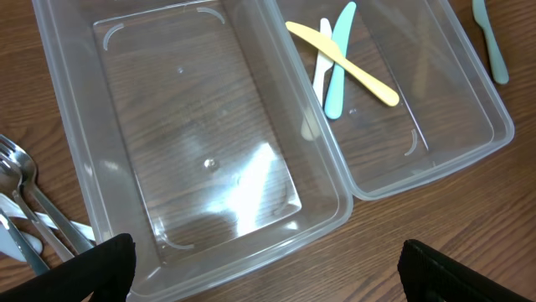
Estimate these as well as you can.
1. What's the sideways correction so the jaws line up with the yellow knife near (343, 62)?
3.7in to the right.
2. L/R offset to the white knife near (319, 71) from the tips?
2.5in to the right.
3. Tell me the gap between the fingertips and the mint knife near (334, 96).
10.8in.
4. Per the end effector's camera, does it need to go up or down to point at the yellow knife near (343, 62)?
Up.
